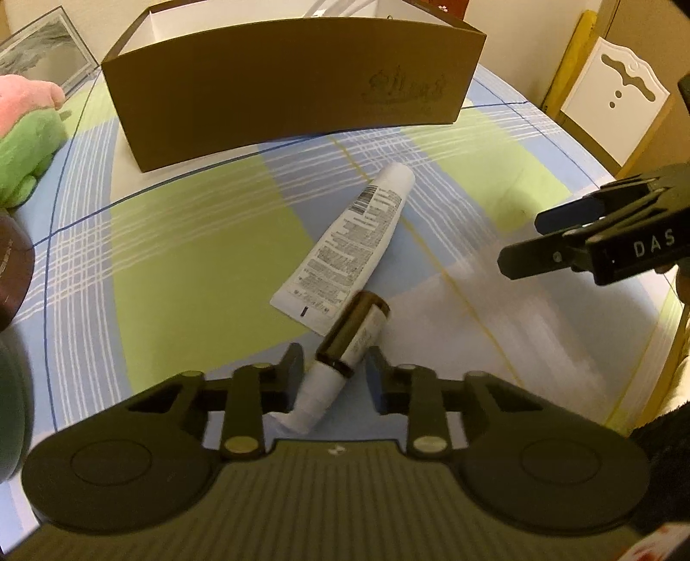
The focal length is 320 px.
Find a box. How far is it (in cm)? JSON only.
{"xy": [202, 77], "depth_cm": 19.6}
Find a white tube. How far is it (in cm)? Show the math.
Position in the image: (336, 269)
Edge pixels: (329, 227), (376, 265)
Size in the image = √((376 − 329)² + (265 − 227)²) = 60 px
True size ≈ 4.1 cm
Depth = focal length × true size / size in the image = 320 × 4.1 / 60 = 21.9 cm
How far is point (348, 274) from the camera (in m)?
0.199
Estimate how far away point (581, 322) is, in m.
0.203
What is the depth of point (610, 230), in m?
0.099
